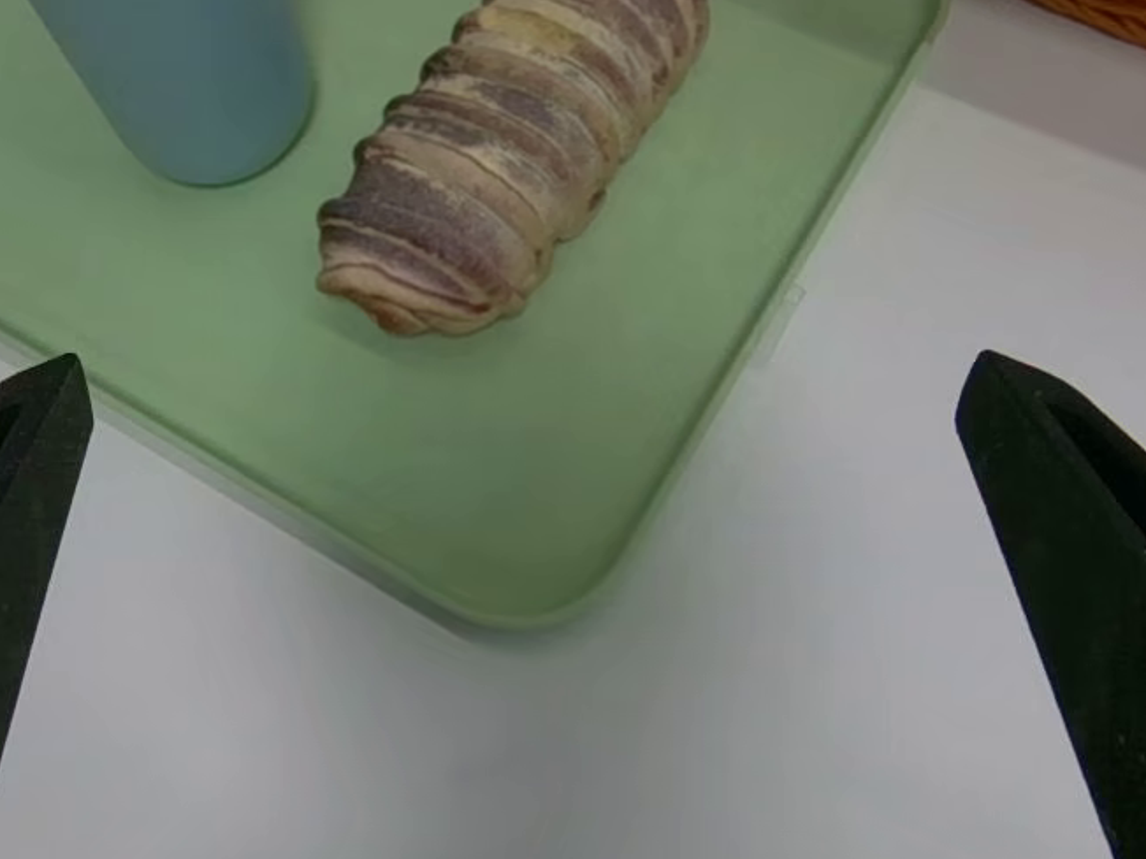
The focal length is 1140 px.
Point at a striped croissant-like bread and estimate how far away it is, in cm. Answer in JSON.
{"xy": [494, 153], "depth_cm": 31.8}
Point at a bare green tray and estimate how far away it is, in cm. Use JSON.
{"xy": [478, 452], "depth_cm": 33.2}
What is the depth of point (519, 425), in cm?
33.3
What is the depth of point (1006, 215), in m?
0.34
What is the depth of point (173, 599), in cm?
33.0
